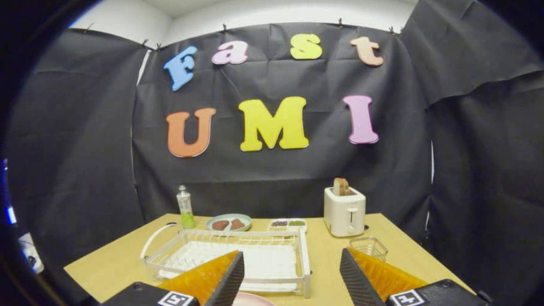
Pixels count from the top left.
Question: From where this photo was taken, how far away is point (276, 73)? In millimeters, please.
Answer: Its depth is about 1042mm.

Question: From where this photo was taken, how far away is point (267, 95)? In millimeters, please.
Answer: Its depth is about 1034mm.

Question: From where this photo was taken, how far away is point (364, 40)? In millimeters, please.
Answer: Its depth is about 983mm.

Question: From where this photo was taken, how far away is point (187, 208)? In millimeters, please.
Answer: Its depth is about 749mm.

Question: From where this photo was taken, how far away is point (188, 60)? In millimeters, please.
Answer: Its depth is about 1072mm.

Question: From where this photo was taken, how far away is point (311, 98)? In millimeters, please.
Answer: Its depth is about 1013mm.

